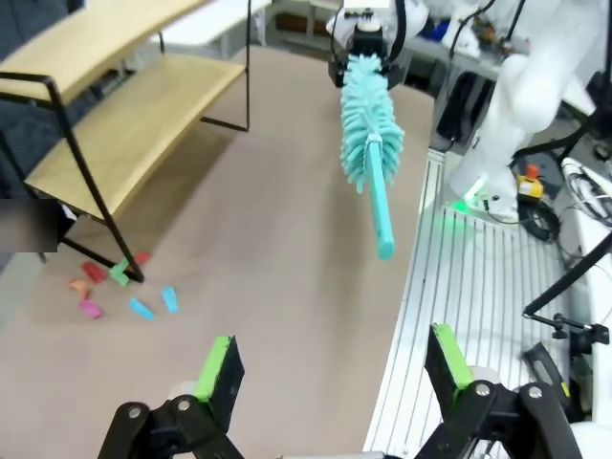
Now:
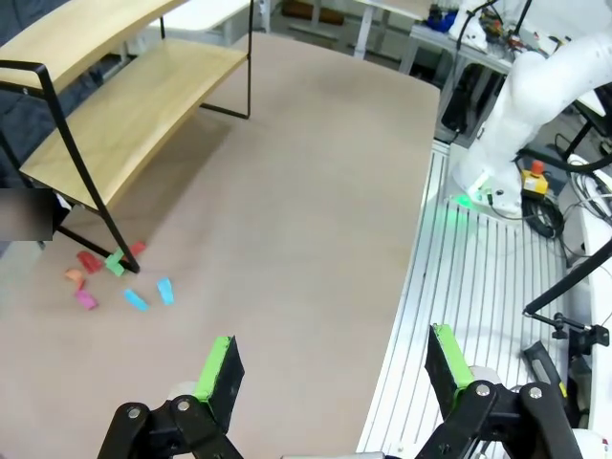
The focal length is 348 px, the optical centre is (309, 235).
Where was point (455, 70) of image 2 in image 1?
[449, 79]
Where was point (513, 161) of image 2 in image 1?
[508, 166]
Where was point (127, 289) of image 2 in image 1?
[132, 298]
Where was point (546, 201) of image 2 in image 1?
[541, 205]
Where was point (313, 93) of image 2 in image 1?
[310, 105]
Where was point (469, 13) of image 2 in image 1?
[460, 22]
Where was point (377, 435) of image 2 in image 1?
[382, 438]
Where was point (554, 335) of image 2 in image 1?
[554, 335]
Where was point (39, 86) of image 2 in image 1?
[47, 97]
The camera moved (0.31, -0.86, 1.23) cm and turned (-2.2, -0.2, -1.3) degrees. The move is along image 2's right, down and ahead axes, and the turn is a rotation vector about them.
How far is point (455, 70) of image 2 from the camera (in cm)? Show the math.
Same point in image 1: (449, 79)
Lens distortion: too large to triangulate
Estimated depth ≈ 169.9 cm
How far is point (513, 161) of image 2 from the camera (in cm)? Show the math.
Same point in image 1: (508, 166)
Lens distortion: too large to triangulate
Estimated depth ≈ 75.9 cm
